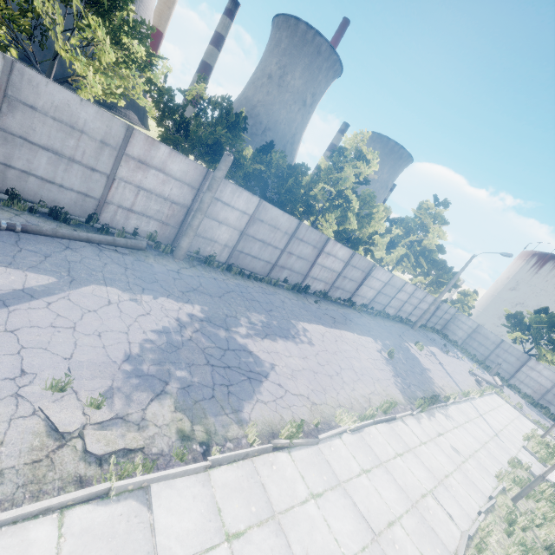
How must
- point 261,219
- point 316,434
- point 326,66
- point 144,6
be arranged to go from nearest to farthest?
point 316,434
point 261,219
point 144,6
point 326,66

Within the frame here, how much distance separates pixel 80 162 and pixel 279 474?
423 inches

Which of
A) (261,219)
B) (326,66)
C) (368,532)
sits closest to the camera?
(368,532)

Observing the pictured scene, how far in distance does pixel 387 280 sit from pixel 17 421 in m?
23.0

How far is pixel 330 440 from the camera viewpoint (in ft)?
23.0

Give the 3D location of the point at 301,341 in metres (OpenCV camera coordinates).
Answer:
(0.96, 2.57, 11.20)

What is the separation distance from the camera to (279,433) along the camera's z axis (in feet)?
20.0

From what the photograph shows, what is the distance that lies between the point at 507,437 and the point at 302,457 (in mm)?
15358

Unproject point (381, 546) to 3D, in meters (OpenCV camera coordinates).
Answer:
(1.98, 5.09, 5.25)

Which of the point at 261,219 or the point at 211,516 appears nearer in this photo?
the point at 211,516

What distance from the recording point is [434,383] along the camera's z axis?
629 inches

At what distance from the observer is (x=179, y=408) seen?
545 centimetres

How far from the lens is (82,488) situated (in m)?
3.63

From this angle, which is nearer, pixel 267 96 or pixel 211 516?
pixel 211 516

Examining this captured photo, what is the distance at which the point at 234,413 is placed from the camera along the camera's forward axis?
6.11 meters

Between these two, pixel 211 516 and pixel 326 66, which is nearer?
pixel 211 516

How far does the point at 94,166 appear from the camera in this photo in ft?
30.9

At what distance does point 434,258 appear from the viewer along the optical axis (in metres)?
25.2

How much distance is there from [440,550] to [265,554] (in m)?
4.44

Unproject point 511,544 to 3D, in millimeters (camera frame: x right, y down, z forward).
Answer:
(6198, 7072, 7359)

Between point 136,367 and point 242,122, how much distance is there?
507 inches

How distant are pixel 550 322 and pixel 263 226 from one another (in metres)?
35.3

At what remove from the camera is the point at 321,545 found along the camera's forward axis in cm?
465
